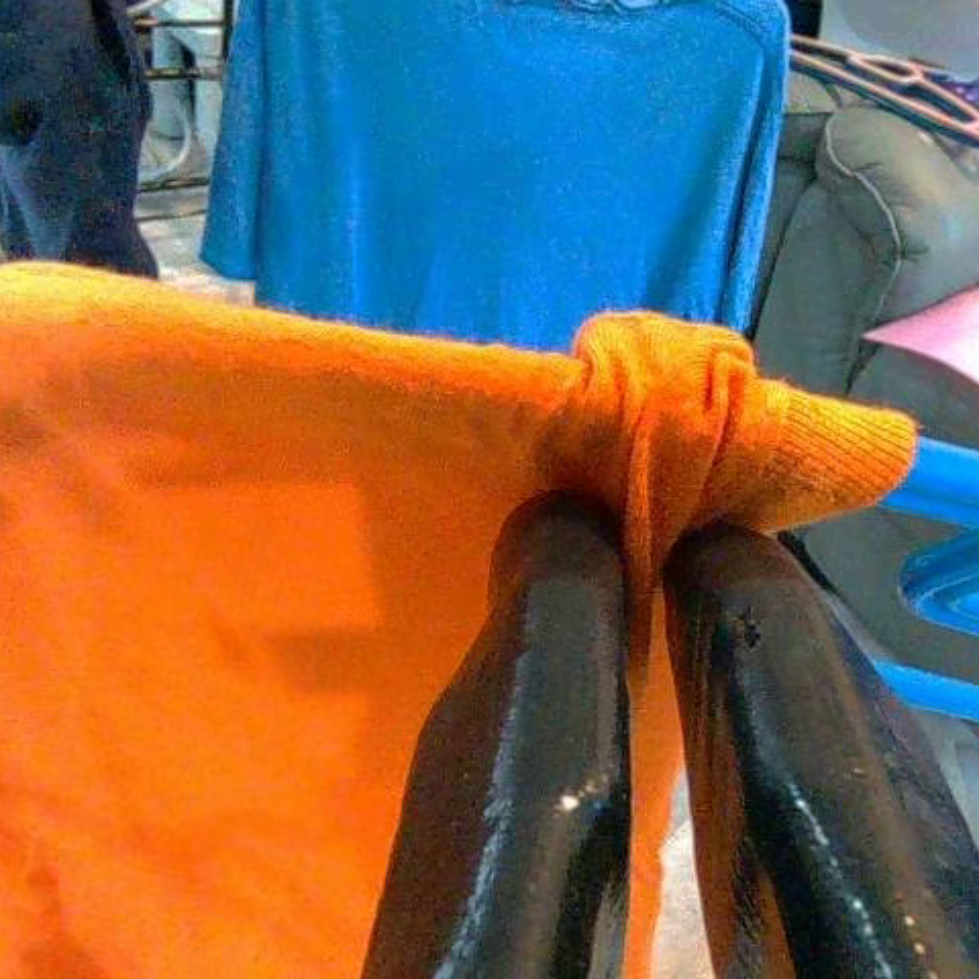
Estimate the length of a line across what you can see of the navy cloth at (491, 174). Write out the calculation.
Actual size ≈ 46.0 cm
Edge pixels: (215, 174), (771, 174)
Size in pixels = 771 − 215 = 556 px
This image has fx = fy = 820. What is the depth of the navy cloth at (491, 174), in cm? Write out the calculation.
Distance = focal length × actual size ÷ size in pixels = 820 × 46.0 ÷ 556 = 67.8 cm
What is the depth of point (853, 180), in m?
0.877
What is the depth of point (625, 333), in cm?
8.1
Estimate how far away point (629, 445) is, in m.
0.079
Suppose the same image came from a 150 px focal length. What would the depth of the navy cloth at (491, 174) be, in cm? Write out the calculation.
Distance = focal length × actual size ÷ size in pixels = 150 × 46.0 ÷ 556 = 12.4 cm
